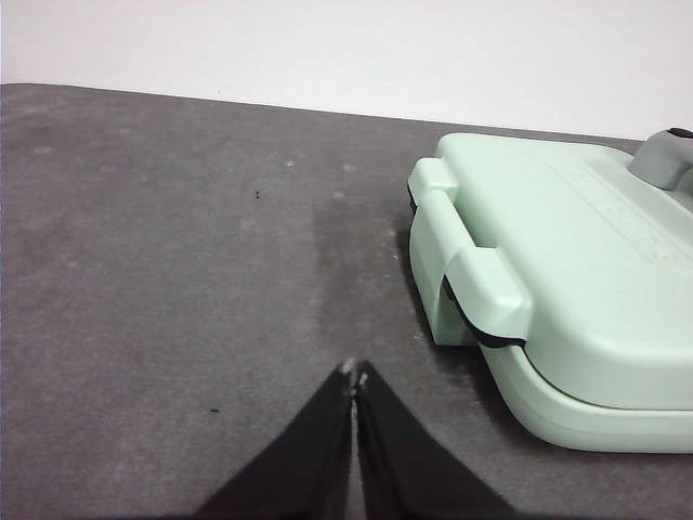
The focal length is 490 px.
Q: Camera-to-spot at pixel [580, 356] range? I need it in centimeters. No need to be exact. Tell me briefly.
A: Roughly 20 centimeters from the viewpoint.
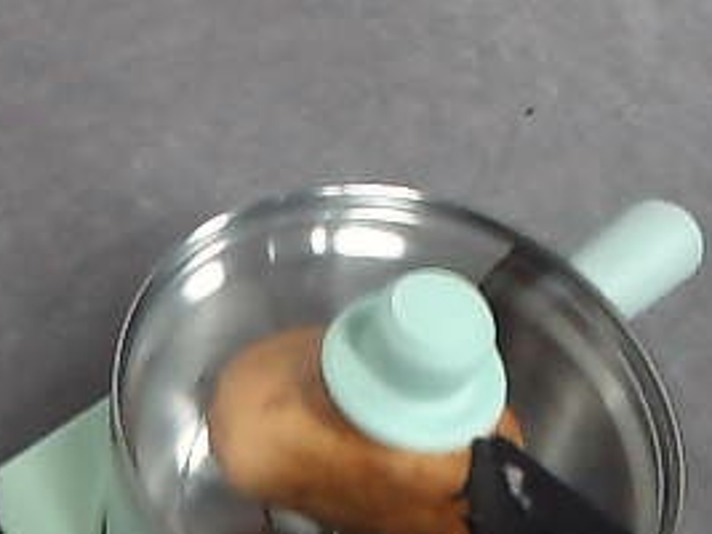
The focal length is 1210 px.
Q: Camera-to-spot at pixel [388, 257] range? I need it in centimeters. No need to be exact. Tell me briefly.
A: Roughly 38 centimeters from the viewpoint.
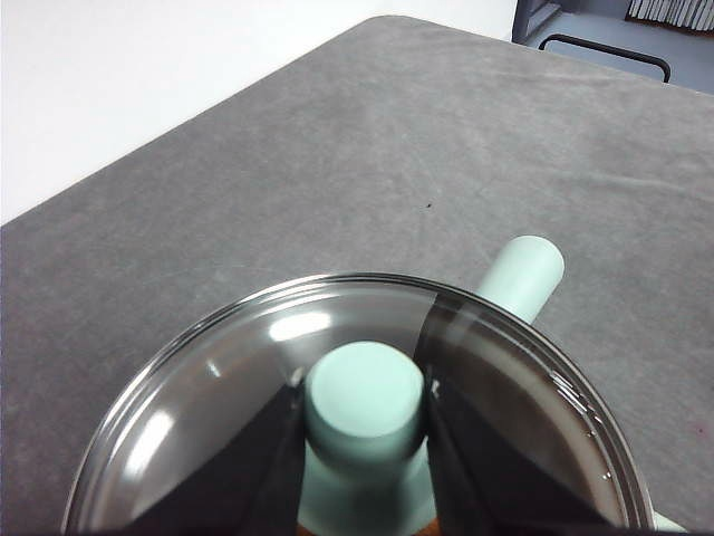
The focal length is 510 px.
Q: Camera-to-spot at pixel [369, 329] range? I need it in centimeters. No need to be exact. Tell me briefly.
A: Roughly 19 centimeters from the viewpoint.
